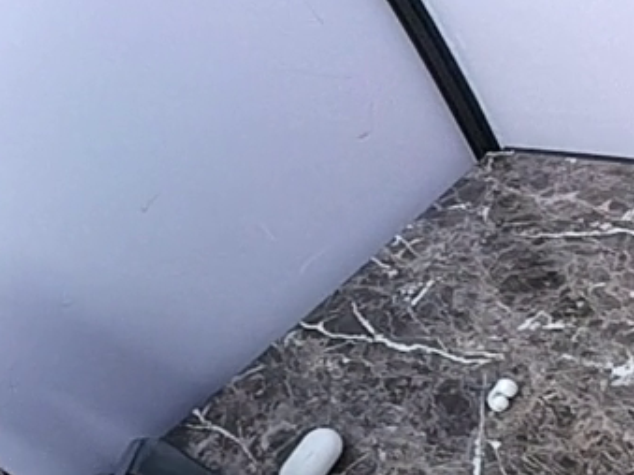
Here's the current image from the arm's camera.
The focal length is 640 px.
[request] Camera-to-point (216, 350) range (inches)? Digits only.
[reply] 30.5
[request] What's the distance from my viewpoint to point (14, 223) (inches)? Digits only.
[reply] 25.5
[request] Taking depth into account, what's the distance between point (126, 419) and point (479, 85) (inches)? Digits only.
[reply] 24.7
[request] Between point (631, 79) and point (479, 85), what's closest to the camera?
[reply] point (631, 79)
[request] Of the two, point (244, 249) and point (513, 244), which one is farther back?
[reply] point (244, 249)
